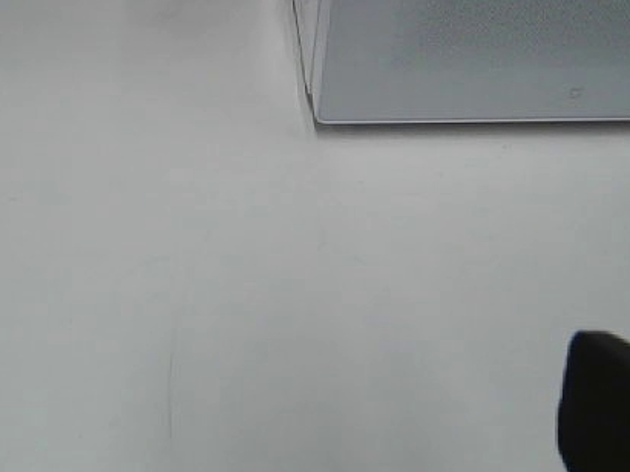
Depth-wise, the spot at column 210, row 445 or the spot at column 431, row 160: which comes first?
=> the spot at column 210, row 445
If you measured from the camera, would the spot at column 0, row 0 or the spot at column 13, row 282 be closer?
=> the spot at column 13, row 282
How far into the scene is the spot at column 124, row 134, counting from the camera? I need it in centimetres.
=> roughly 54.4 cm
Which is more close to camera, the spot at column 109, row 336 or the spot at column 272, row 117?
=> the spot at column 109, row 336
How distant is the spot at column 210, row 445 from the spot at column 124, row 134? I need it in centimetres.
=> roughly 25.6 cm
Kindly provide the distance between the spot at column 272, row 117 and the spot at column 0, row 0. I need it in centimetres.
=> roughly 28.3 cm
